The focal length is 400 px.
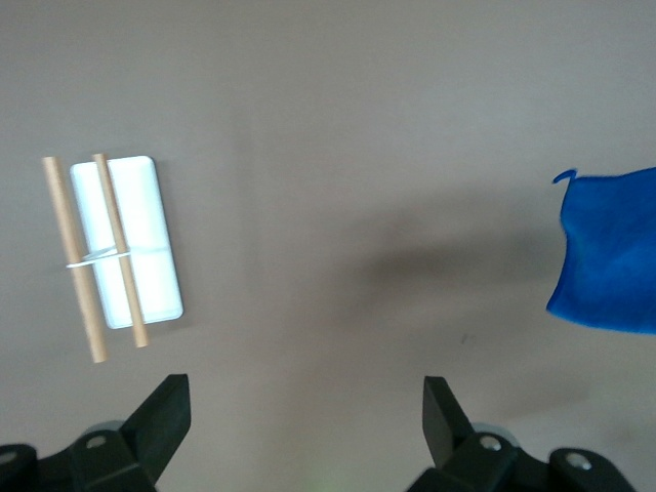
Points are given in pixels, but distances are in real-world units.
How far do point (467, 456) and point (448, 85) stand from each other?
2.023ft

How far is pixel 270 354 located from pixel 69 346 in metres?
0.30

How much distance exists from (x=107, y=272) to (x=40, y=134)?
20.5 cm

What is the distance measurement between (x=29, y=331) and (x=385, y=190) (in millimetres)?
568

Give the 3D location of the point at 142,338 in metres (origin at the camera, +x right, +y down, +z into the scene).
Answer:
(-0.239, 0.112, 0.502)

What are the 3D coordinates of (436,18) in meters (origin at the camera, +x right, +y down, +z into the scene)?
(0.159, -0.351, 0.597)

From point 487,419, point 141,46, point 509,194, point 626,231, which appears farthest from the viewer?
point 487,419

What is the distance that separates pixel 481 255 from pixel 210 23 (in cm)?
54.4

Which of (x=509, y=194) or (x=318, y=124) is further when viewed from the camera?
(x=509, y=194)

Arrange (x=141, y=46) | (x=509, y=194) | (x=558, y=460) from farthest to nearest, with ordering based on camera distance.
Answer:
(x=509, y=194), (x=141, y=46), (x=558, y=460)

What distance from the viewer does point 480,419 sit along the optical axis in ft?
2.34

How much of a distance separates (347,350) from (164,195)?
37.1cm

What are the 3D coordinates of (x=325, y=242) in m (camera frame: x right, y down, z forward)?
(-0.009, -0.012, 0.620)

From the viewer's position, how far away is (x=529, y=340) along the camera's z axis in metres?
0.70

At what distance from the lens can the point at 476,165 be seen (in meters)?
0.64

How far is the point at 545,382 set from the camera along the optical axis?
2.371 feet

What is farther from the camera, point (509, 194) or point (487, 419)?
point (487, 419)

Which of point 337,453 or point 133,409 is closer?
point 133,409

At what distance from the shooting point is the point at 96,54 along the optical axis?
53.4cm

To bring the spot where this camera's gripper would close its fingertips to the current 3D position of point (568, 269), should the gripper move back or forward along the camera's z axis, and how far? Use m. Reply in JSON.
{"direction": "forward", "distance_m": 0.239}

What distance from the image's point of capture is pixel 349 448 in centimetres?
68.0

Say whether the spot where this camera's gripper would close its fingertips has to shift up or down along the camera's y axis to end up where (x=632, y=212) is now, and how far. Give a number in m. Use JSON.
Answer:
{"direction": "up", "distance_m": 0.098}

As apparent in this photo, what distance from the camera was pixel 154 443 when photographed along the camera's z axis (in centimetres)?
12.4

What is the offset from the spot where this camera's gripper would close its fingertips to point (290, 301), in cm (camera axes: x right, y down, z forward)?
(-5.3, 1.9, 46.1)

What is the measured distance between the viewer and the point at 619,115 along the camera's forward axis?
0.67 metres

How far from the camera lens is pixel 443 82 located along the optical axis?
613 mm

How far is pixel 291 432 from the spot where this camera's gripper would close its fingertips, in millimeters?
552
